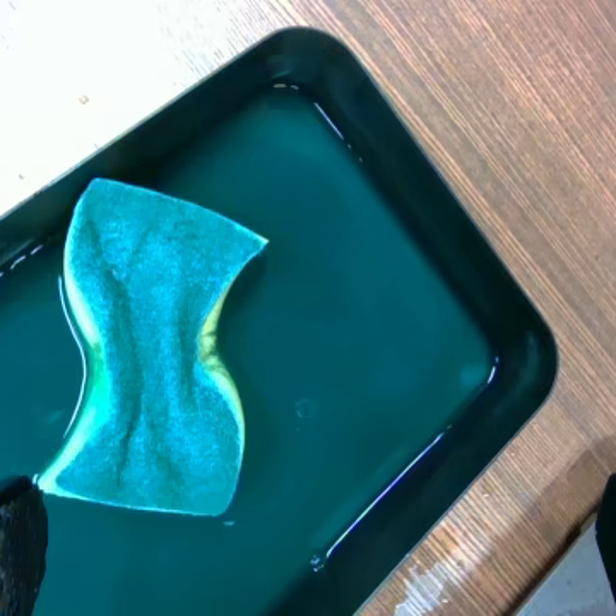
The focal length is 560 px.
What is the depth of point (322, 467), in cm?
24.5
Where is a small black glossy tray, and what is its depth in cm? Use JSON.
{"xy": [387, 343], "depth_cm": 25.8}
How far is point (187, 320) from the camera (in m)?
0.198
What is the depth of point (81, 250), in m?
0.190
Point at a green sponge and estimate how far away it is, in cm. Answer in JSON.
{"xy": [156, 254], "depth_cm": 19.6}
